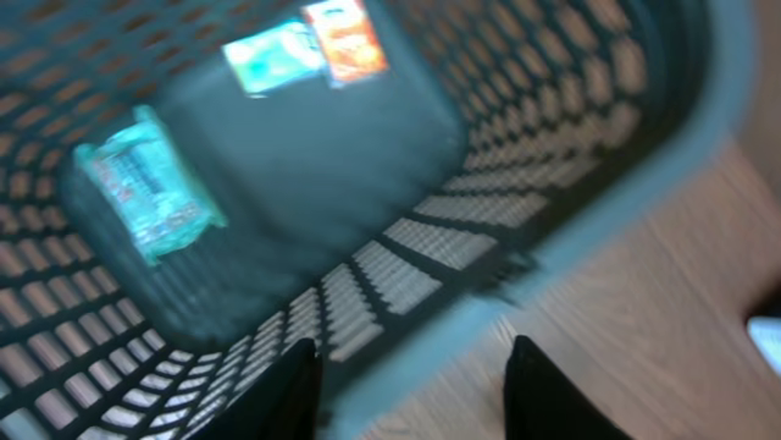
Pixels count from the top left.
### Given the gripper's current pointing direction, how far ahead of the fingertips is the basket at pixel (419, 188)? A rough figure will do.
Approximately 30 centimetres.

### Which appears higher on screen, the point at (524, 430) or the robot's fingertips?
In the frame, the robot's fingertips appear higher than the point at (524, 430).

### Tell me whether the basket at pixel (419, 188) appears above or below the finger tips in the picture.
The basket at pixel (419, 188) appears above the finger tips in the picture.

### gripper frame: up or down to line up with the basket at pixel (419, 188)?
You'd move down.

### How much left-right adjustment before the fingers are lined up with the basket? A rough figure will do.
3 centimetres to the right, approximately.

